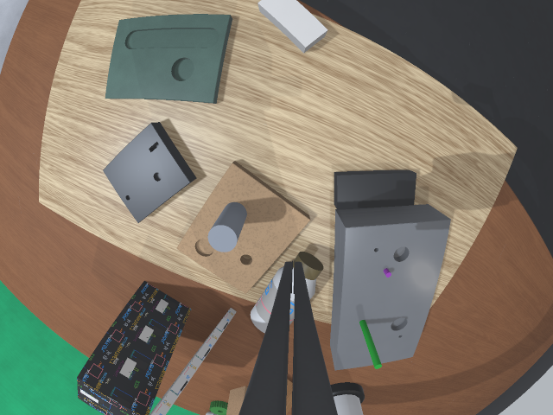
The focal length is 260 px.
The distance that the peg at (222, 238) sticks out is 5.8 cm.
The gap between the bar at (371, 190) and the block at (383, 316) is 0.5 cm.
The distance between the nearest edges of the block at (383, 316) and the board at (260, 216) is 2.7 cm.
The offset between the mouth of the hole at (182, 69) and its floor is 0.8 cm.
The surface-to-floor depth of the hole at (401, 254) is 0.9 cm.
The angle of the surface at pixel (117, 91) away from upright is 90 degrees.
